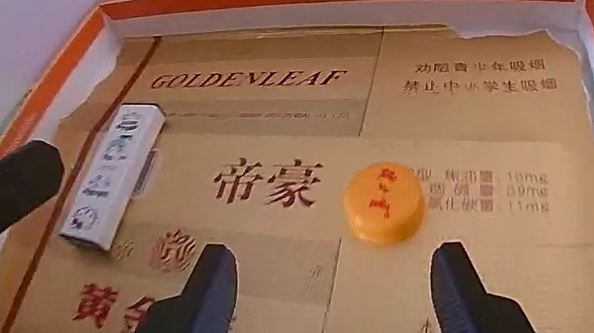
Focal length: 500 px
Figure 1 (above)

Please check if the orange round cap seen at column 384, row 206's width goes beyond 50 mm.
nope
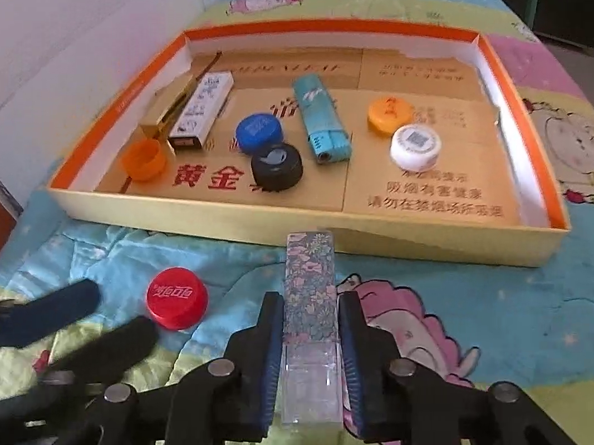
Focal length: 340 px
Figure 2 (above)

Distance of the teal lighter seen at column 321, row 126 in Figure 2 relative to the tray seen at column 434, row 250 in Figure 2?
About 105 mm.
